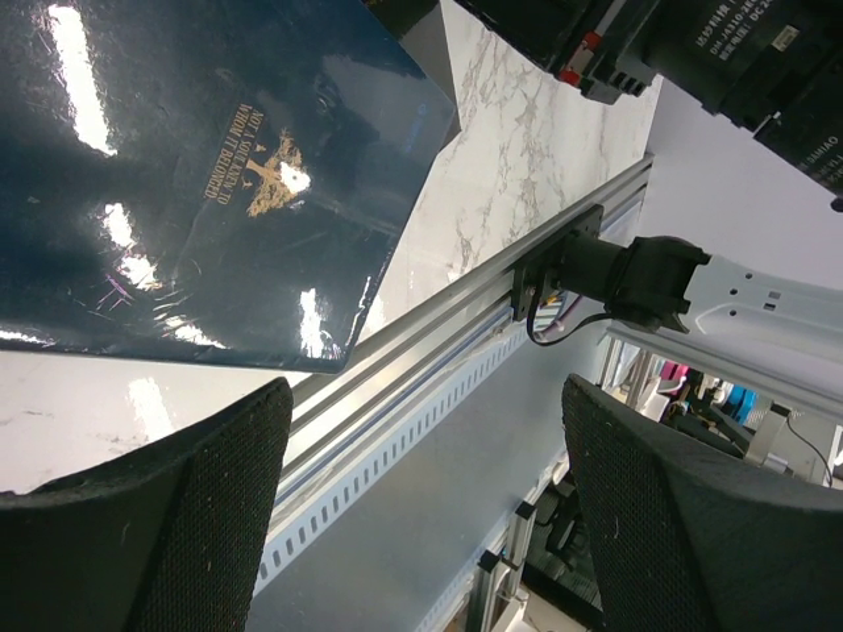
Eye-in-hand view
- how far is the plastic-wrapped navy book seen at 215,161 in front of gripper along the direction its pointing
- About 6.6 cm.
- How far sideways must you move the gripper to be aligned with the plastic-wrapped navy book seen at 215,161?
- Left: 6.9 cm.
